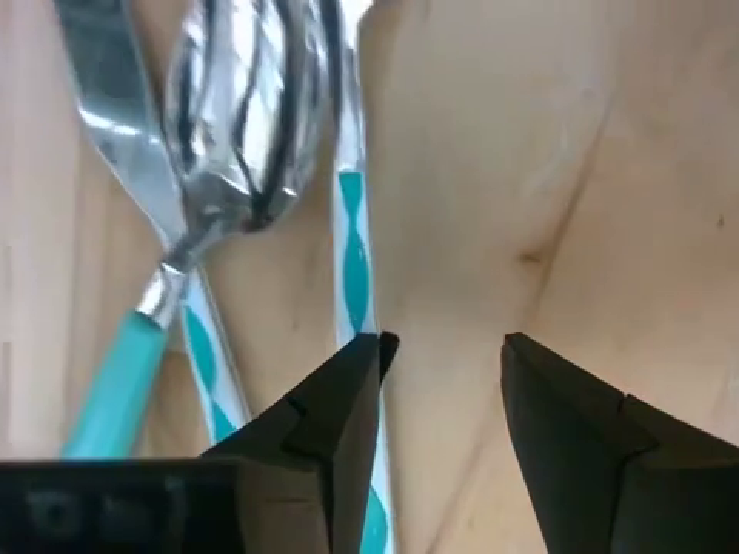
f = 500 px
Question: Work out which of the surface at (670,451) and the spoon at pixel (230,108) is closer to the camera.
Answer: surface at (670,451)

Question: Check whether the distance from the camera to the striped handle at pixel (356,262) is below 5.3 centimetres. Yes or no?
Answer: No

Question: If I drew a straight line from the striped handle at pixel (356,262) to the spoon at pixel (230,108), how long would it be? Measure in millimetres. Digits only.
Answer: 43

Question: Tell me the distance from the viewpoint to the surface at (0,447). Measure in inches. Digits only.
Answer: 6.2

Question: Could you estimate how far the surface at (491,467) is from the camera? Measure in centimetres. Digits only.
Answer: 12.5

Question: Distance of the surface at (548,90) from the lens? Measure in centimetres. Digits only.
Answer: 9.9

